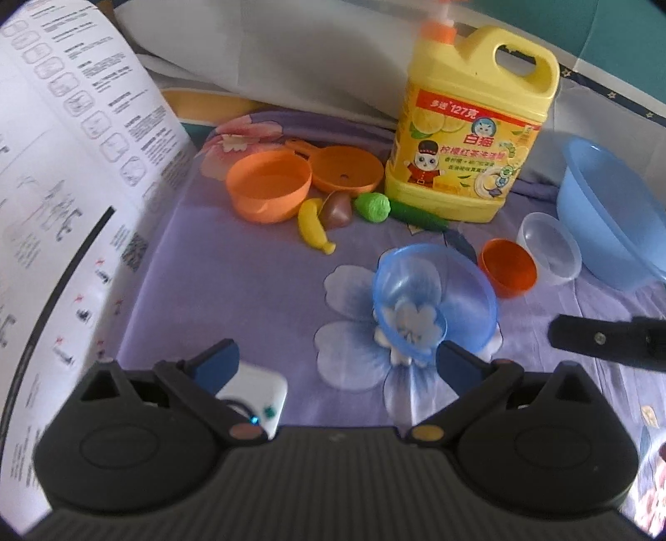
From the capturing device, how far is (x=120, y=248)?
0.937 feet

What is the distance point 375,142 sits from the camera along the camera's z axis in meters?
0.377

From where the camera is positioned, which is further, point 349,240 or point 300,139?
point 300,139

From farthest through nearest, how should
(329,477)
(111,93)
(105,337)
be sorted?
(111,93), (105,337), (329,477)

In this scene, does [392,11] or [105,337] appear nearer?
[105,337]

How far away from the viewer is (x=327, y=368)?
0.764 ft

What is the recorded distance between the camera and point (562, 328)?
0.411ft

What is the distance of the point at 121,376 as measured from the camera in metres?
0.073

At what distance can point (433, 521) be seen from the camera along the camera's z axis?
1.41 inches

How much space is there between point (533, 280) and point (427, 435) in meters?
0.268

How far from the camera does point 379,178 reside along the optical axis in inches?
13.89

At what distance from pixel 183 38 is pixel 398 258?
410 mm

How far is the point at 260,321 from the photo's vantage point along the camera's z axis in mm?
252

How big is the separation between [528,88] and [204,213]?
1.173 ft

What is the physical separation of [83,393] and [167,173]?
39.7 centimetres

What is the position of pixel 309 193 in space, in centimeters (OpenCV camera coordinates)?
(-2.8, -8.2, 33.5)

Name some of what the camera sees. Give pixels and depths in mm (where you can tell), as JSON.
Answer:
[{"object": "small orange bowl", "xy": [507, 267], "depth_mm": 291}, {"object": "orange handled cup", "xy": [267, 184], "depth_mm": 339}, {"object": "purple flowered cloth", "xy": [258, 292], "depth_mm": 269}, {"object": "clear bowl", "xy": [550, 246]}, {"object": "orange lid", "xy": [348, 169], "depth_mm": 363}, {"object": "translucent blue bowl", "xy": [432, 299], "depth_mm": 278}]

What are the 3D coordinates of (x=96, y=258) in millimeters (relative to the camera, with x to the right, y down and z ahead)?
(-250, -10, 253)
